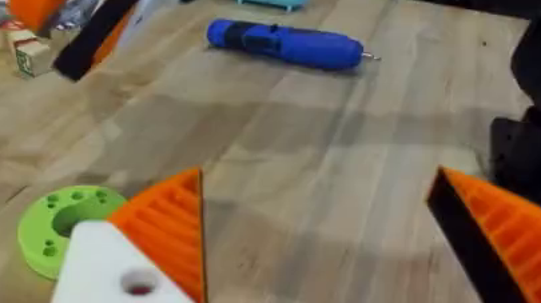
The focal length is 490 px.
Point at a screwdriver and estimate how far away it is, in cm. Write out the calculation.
Position in the image: (287, 46)
Edge pixels: (206, 33), (363, 56)
Span in the image = √((363 - 206)² + (56 - 33)²) = 159 px
Real span ≈ 20.7 cm
Distance = focal length × real span / span in the image = 490 × 20.7 / 159 = 63.8 cm
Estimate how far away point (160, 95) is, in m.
0.565
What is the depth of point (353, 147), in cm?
49.8
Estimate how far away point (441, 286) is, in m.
0.360
